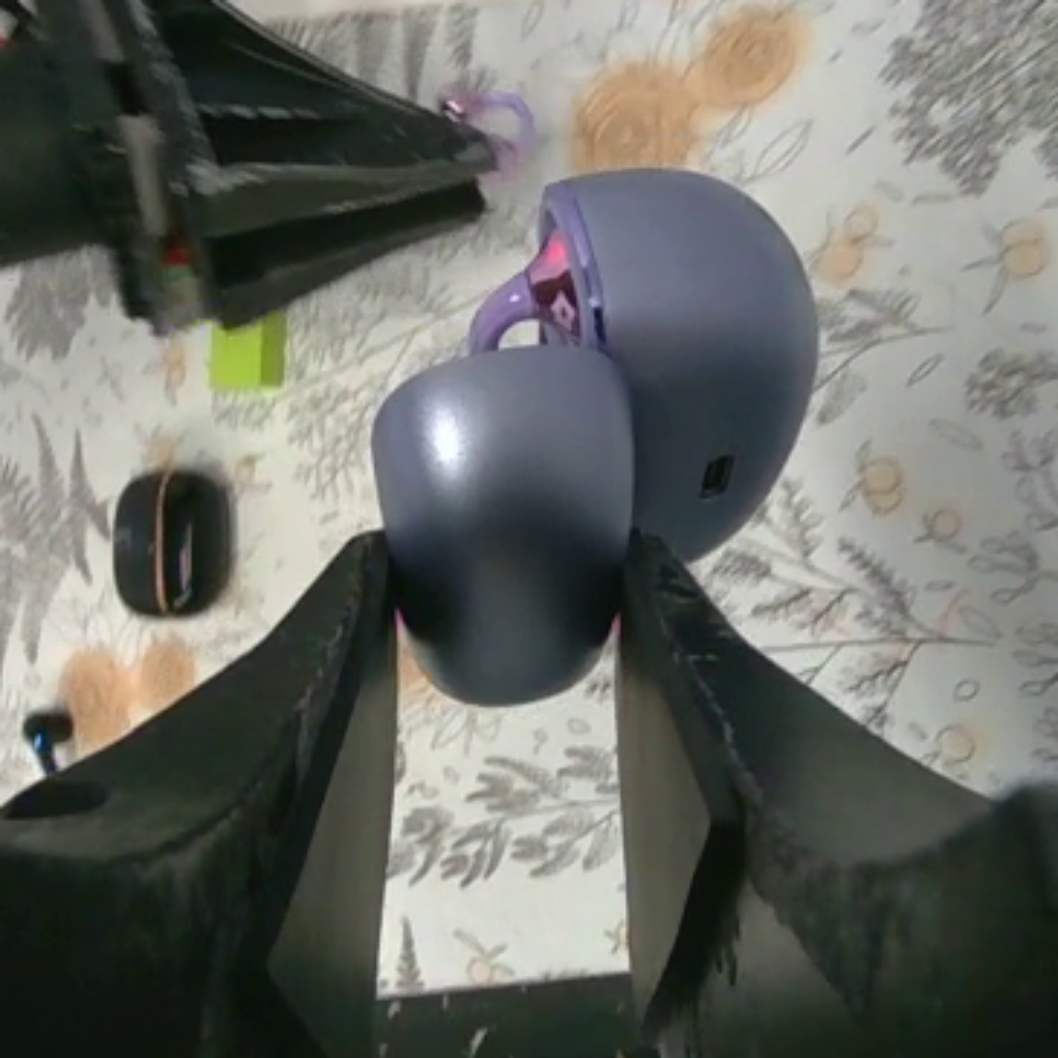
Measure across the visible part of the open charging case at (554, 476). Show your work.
Actual size ≈ 6.1 cm
Opposite edges: (415, 657), (761, 207)
Size in the image = √((761 − 415)² + (657 − 207)²) = 568 px
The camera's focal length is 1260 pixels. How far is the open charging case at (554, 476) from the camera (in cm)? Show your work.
Depth = focal length × actual size / size in the image = 1260 × 6.1 / 568 = 13.5 cm
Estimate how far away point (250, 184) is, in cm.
30.0
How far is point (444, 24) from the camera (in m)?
0.42
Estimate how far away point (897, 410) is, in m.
0.33
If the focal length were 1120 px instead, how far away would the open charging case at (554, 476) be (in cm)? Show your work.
Depth = focal length × actual size / size in the image = 1120 × 6.1 / 568 = 12.0 cm
